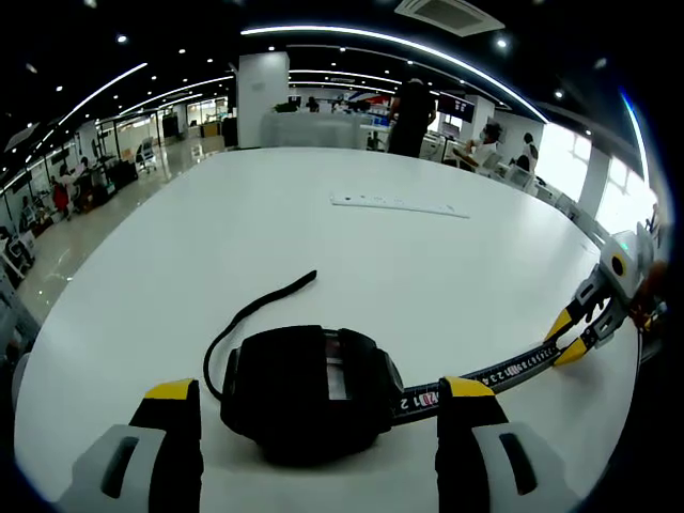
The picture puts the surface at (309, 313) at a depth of 202 mm.
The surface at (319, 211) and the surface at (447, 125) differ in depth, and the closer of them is the surface at (319, 211).
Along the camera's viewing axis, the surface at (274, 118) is 921 mm out.
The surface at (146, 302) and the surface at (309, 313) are 188 mm apart.
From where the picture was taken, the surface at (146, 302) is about 192 mm away.
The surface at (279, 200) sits 389 mm from the camera.
